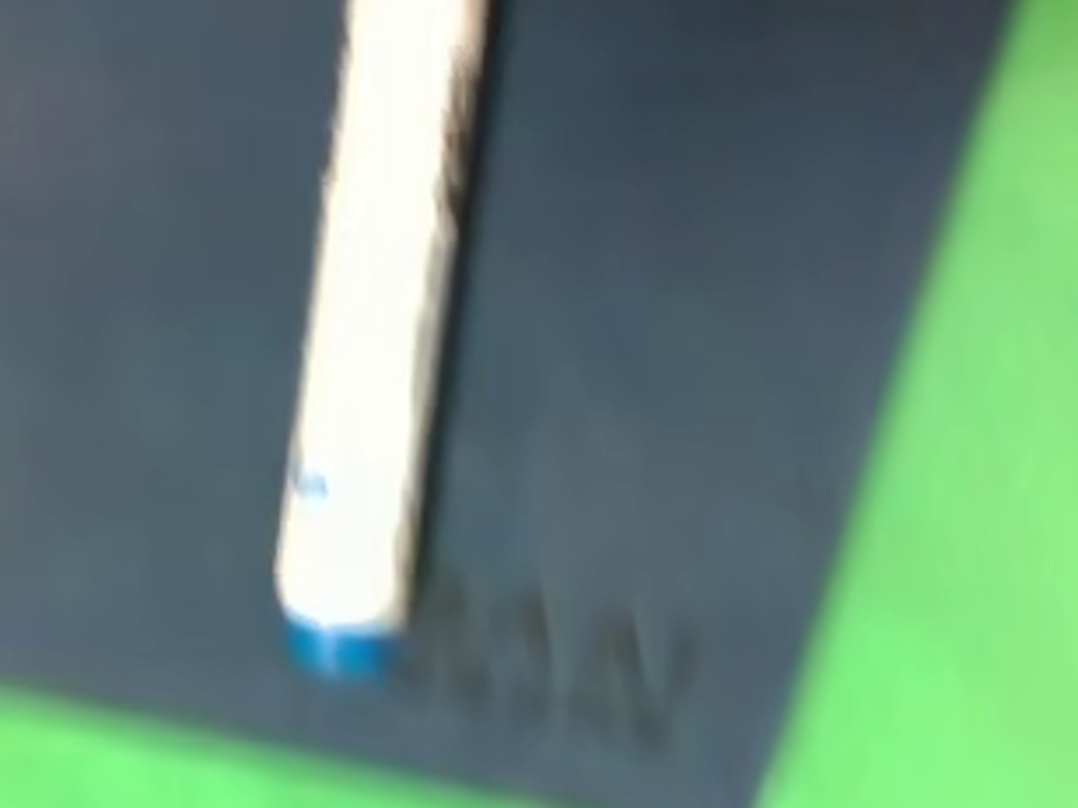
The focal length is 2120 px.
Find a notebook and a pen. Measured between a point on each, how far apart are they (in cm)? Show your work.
Notebook: pixel (22, 302), depth ≈ 28.0 cm
Pen: pixel (390, 267), depth ≈ 26.4 cm
Offset in the image plane ≈ 4.9 cm
Depth offset = 28.0 - 26.4 = 1.6 cm
Straight-line distance = sqrt(offset in the image plane^2 + depth offset^2) = sqrt(4.9^2 + 1.6^2) = 5.2 cm
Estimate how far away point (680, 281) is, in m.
0.281
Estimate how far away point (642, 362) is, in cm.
28.4
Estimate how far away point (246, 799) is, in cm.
31.3
